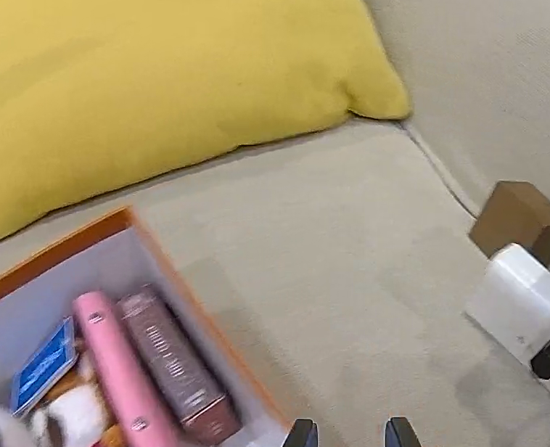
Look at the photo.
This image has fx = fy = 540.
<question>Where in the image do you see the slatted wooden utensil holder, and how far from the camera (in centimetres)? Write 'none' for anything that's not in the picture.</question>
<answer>none</answer>
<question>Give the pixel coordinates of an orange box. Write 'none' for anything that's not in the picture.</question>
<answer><180, 283></answer>
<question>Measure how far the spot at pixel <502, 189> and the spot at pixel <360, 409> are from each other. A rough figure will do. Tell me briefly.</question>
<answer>About 21 cm.</answer>
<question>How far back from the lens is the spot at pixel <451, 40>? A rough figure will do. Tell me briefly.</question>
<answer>49 cm from the camera.</answer>
